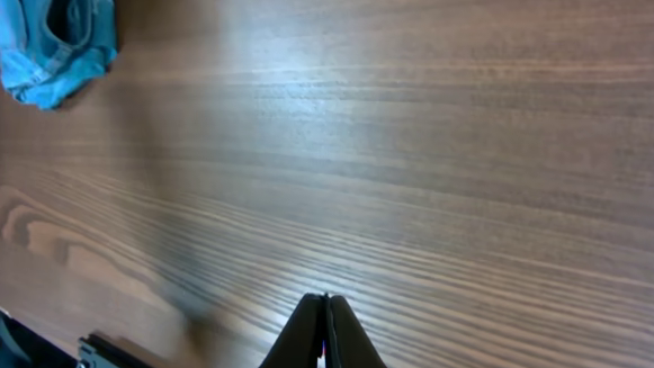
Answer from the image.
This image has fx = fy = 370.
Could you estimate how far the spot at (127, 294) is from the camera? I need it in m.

about 0.47 meters

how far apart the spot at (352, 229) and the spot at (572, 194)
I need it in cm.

about 16 centimeters

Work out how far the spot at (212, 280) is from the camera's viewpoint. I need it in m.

about 0.39 meters

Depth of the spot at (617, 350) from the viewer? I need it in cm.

about 23 centimeters

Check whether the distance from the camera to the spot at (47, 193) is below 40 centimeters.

nope

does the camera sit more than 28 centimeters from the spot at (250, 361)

yep

